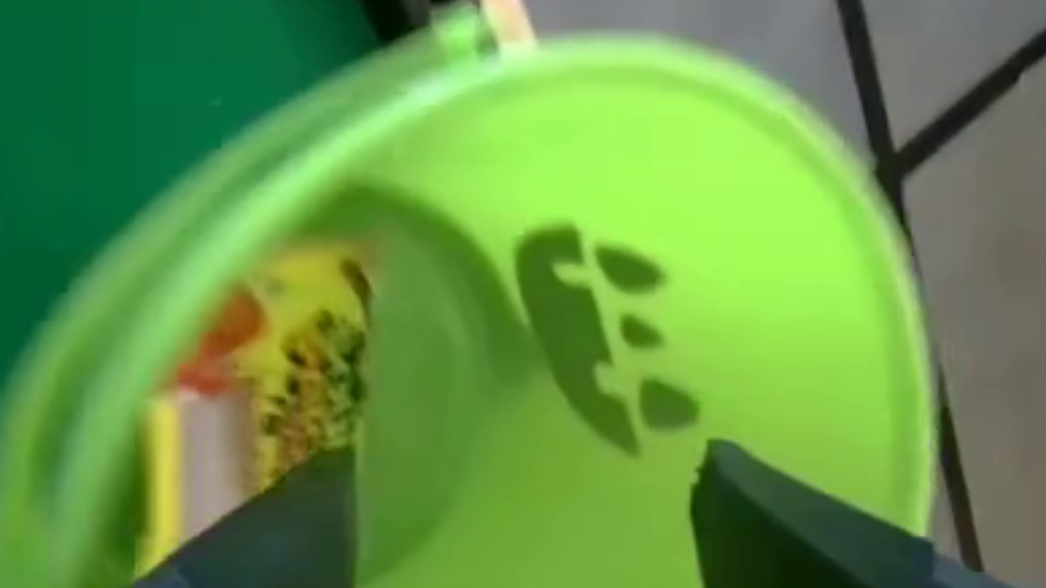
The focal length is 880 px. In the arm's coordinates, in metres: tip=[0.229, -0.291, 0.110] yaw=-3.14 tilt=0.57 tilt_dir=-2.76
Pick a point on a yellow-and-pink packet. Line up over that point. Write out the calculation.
Yellow-and-pink packet: at (273, 387)
Going straight down, the gripper lands at: (298, 368)
Gap right in the image ≈ -0.006 m
Gap up in the image ≈ -0.003 m
Image right, in the arm's axes = (cos(yaw), sin(yaw)) = (cos(-3.14), sin(-3.14)) = (-1.000, -0.002)
Image up, in the arm's axes = (-sin(yaw), cos(yaw)) = (0.002, -1.000)
Move = gap right × image right + gap up × image up = -0.006 × (-1.000, -0.002) + (-0.003) × (0.002, -1.000) = (0.006, 0.003) m
Target = tip + move = (0.229, -0.291) + (0.006, 0.003) = (0.235, -0.288) m
Length of the move = √(0.006² + 0.003²) = 0.007 m
Lined up before the move (within 0.02 m)? 0.007 < 0.02, so yes
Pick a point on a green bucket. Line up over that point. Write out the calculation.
Green bucket: at (791, 198)
Going straight down, the gripper lands at: (298, 368)
Gap right in the image ≈ 0.052 m
Gap up in the image ≈ 0.035 m
Image right, in the arm's axes = (cos(yaw), sin(yaw)) = (cos(-3.14), sin(-3.14)) = (-1.000, -0.002)
Image up, in the arm's axes = (-sin(yaw), cos(yaw)) = (0.002, -1.000)
Move = gap right × image right + gap up × image up = 0.052 × (-1.000, -0.002) + 0.035 × (0.002, -1.000) = (-0.052, -0.035) m
Target = tip + move = (0.229, -0.291) + (-0.052, -0.035) = (0.177, -0.326) m
Length of the move = √((-0.052)² + (-0.035)²) = 0.063 m
Lined up before the move (within 0.02 m)? 0.063 ≥ 0.02, so no
